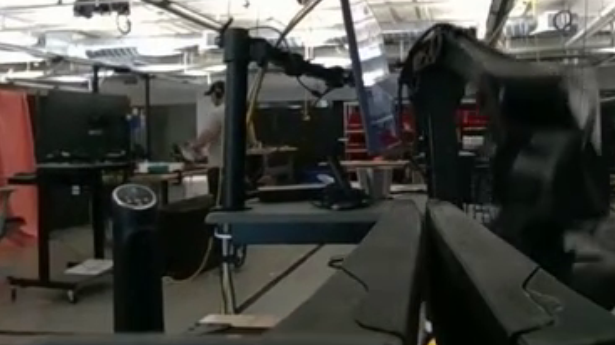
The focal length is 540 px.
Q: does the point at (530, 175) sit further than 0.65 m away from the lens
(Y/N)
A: N
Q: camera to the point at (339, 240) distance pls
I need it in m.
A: Roughly 1.11 m
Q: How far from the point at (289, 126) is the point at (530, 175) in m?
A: Roughly 4.83 m
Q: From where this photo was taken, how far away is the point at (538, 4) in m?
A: Roughly 4.91 m
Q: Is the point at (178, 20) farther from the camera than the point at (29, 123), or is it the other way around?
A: The point at (178, 20)
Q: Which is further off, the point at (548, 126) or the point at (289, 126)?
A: The point at (289, 126)
